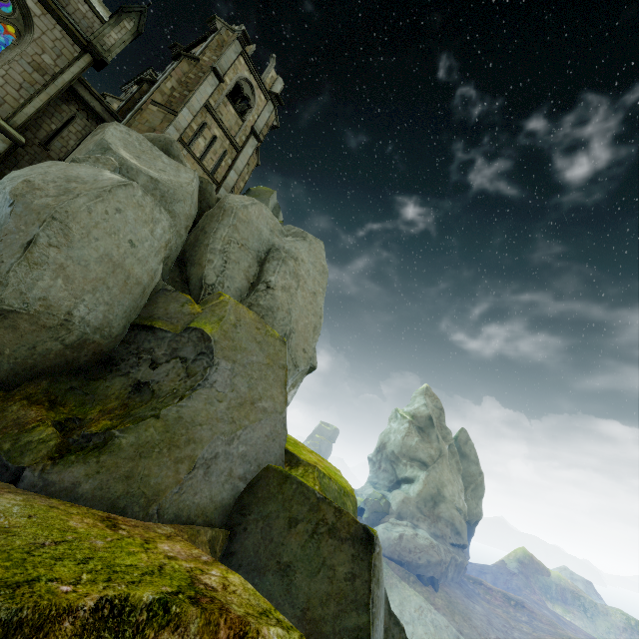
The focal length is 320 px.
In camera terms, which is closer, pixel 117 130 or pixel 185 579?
pixel 185 579

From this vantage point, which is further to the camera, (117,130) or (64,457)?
(117,130)

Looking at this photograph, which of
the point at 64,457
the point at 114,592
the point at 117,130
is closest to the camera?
the point at 114,592

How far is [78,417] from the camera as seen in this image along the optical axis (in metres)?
7.50

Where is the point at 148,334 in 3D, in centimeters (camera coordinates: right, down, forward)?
(-514, 46, 959)

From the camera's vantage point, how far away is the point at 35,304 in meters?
7.30

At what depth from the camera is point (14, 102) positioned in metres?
13.8

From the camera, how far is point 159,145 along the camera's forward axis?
14766 millimetres

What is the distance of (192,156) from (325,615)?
849 inches

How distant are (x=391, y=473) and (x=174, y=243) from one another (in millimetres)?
54198

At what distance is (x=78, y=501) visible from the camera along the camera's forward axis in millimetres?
5969

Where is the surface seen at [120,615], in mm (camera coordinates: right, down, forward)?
(-2102, 3124, 3371)

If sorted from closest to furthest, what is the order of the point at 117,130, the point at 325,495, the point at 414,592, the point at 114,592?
the point at 114,592
the point at 325,495
the point at 117,130
the point at 414,592

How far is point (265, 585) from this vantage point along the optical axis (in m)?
6.79

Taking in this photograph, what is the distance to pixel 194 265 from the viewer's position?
1414cm

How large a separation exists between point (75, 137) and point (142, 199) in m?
11.2

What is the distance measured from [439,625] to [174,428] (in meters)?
40.9

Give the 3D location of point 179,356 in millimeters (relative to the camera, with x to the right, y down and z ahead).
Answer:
(-4065, 1085, 9258)

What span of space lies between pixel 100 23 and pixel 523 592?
83.1 metres

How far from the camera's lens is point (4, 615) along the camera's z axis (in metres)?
2.68

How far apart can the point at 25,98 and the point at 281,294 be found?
14064mm

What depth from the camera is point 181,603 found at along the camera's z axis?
3.73 metres

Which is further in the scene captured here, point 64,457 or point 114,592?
point 64,457
